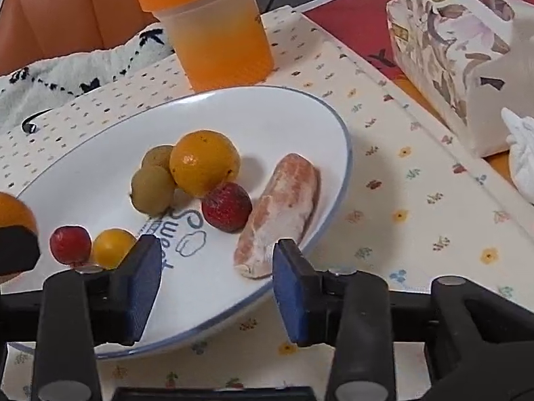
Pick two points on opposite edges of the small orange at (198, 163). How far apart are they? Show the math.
Physical size ≈ 3.7 cm
Edges: (172, 177), (233, 145)
Size in the image = √((233 - 172)² + (177 - 145)²) = 69 px
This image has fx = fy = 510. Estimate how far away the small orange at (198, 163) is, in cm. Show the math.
Distance from the camera = focal length · physical size / size in the image = 510 · 3.7 / 69 = 27.3 cm
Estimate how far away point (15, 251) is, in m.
0.134
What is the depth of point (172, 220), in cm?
27.8
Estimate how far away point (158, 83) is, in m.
0.508
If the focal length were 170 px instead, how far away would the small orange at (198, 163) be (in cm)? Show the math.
Distance from the camera = focal length · physical size / size in the image = 170 · 3.7 / 69 = 9.1 cm
